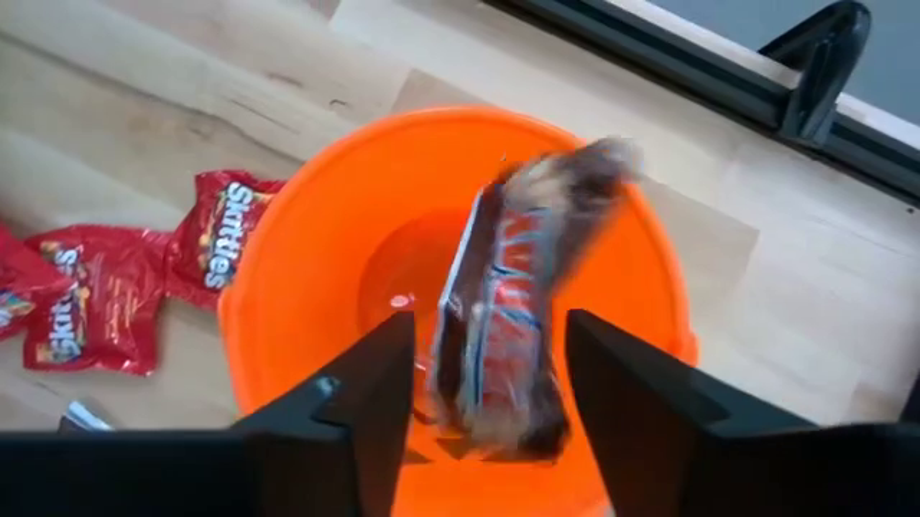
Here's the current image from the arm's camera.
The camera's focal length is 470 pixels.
Across the image, toward the orange bucket at 288,287, which way does the dark brown-red bar at 503,303 need to go? Left or right?

Left.

What depth direction, closer to the camera or farther from it, takes the dark brown-red bar at 503,303 to the orange bucket at 288,287?

Farther.

